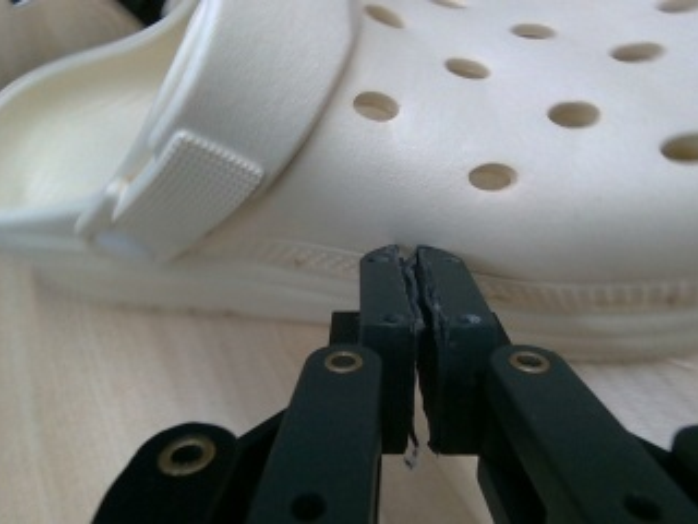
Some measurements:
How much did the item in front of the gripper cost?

The photo can't show what it cost, so I can't tell.

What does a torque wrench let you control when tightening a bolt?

It lets you control how much turning force is applied to the bolt.

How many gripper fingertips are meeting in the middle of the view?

Two

Does the point at 426,212 sit beyond the 5.9 cm mark from the camera? Write 1 for yes and 0 for no.

1

For this image, determine the depth of the clog at pixel 566,164. (Unit: centimeters) A rough figure will do.

roughly 10 cm

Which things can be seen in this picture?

A white clog, a black gripper and a pale wood-look surface

